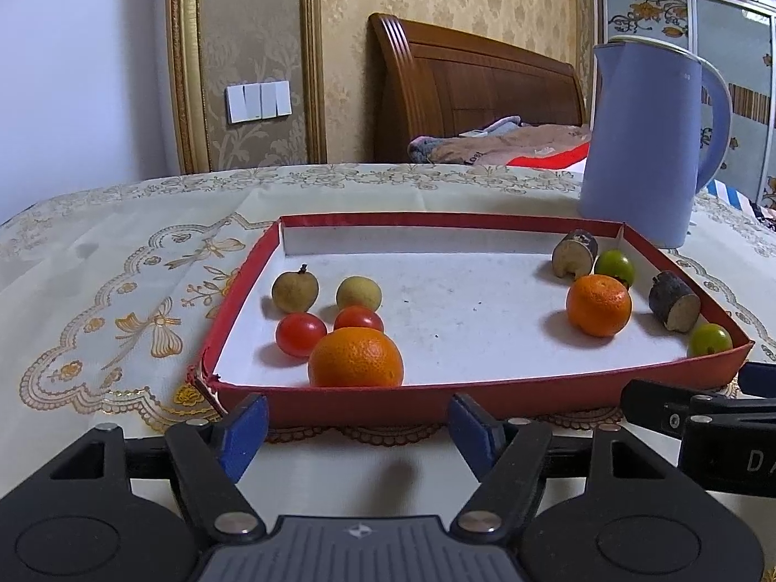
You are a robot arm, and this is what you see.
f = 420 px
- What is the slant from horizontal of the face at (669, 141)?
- roughly 83°
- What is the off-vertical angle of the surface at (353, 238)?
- roughly 11°
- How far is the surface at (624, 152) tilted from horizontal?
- roughly 83°
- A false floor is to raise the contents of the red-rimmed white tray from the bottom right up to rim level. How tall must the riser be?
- roughly 3.1 centimetres
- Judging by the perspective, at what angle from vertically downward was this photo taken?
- roughly 59°
